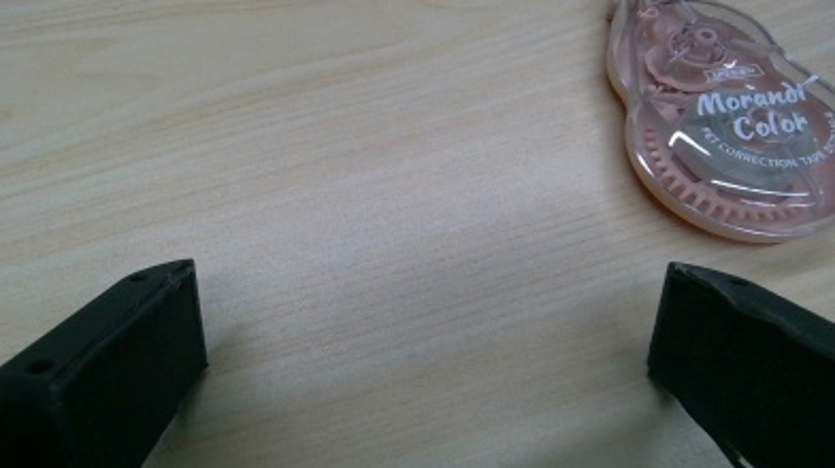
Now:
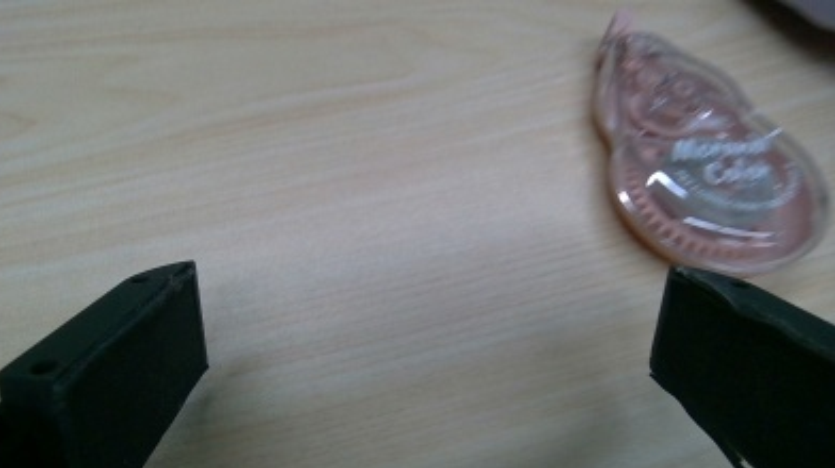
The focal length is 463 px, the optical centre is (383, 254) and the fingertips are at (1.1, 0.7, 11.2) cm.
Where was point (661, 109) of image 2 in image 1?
[682, 61]
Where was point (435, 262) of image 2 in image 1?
[438, 242]
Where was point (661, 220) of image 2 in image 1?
[684, 183]
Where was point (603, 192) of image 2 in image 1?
[620, 156]
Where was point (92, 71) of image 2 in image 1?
[68, 57]
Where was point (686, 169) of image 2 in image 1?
[711, 126]
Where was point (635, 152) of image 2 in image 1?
[654, 110]
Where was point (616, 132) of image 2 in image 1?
[631, 91]
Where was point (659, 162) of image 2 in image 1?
[680, 120]
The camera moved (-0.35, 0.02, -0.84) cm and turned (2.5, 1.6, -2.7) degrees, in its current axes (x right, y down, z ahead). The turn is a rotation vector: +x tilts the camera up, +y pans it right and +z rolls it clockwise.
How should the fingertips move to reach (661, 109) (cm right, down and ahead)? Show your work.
In image 1: (682, 61)
Lens distortion: small
Corrected for the turn = (682, 61) rotated by (-2.5, -1.6, 2.7) degrees = (667, 101)
Shift in y = 101 − 109 = -8 px, too small to triangulate
Depth by eye ≈ 13.0 cm
Right of the camera = (x − centre x) × depth ÷ focal length = (661 − 383) × 13.0 ÷ 463 = 7.8 cm
Down from the camera = (y − centre y) × depth ÷ focal length = (109 − 254) × 13.0 ÷ 463 = -4.1 cm
Offset = (right, down, depth) − fingertips = (7.8, -4.1, 13.0) − (1.1, 0.7, 11.2) = (6.7, -4.8, 1.8) cm
Between the fingers? no
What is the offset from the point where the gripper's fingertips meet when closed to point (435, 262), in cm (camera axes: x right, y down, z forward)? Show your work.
In image 1: (438, 242)
Lens distortion: small
Corrected for the turn = (438, 242) rotated by (-2.5, -1.6, 2.7) degrees = (425, 264)
Shift in x = 425 − 435 = -10 px
Pixels from centre = 425 − 383 = 42 px
Depth = (focal length × move right − pixels from centre × move ahead) ÷ shift = (463 × (-0.35) − 42 × (-0.84)) ÷ (-10) = (-162.05 − (-35.28)) ÷ (-10) = -126.77 ÷ (-10) = 12.7 cm
Right of the camera = (x − centre x) × depth ÷ focal length = (435 − 383) × 12.7 ÷ 463 = 1.4 cm
Down from the camera = (y − centre y) × depth ÷ focal length = (262 − 254) × 12.7 ÷ 463 = 0.2 cm
Offset = (right, down, depth) − fingertips = (1.4, 0.2, 12.7) − (1.1, 0.7, 11.2) = (0.3, -0.5, 1.5) cm
Between the fingers? no
